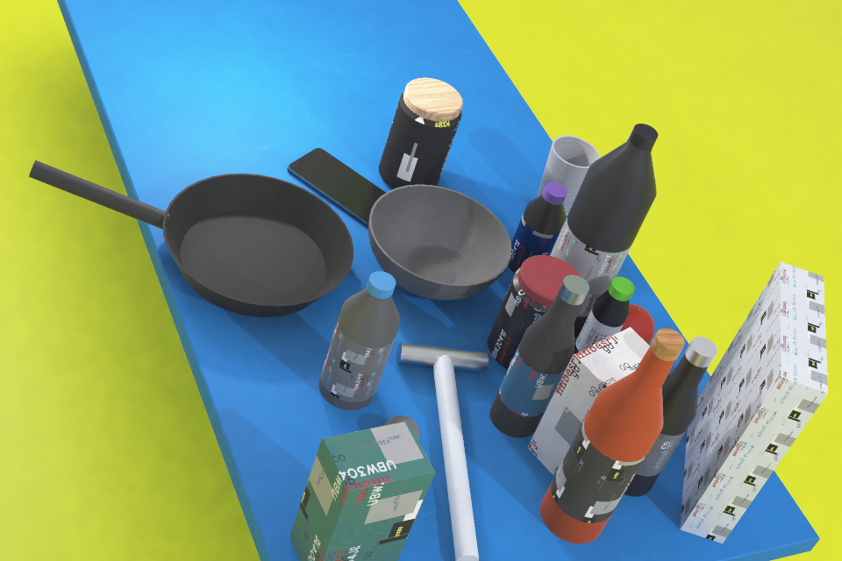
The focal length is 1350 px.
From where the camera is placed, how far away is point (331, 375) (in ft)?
5.086

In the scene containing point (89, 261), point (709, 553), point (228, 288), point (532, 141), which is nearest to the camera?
point (709, 553)

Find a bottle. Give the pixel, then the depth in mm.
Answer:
[606,314], 1670 mm

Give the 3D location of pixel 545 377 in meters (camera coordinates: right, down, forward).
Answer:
(0.141, 0.110, 1.537)

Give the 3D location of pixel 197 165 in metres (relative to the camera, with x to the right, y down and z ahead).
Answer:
(-0.301, -0.155, 1.816)

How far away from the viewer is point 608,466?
1.427 meters

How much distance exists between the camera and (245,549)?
2.122 meters

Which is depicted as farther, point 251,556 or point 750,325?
point 251,556

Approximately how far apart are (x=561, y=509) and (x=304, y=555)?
0.296m

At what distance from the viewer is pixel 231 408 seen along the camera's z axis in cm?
153.1

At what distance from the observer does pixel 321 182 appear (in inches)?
72.58

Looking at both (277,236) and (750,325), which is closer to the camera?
(750,325)

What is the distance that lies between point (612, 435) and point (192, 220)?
633 mm

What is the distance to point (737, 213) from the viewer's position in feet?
10.241

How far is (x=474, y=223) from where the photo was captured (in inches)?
71.31

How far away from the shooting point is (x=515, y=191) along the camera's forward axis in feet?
6.415

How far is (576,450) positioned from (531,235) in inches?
15.98

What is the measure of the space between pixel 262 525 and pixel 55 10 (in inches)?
75.07
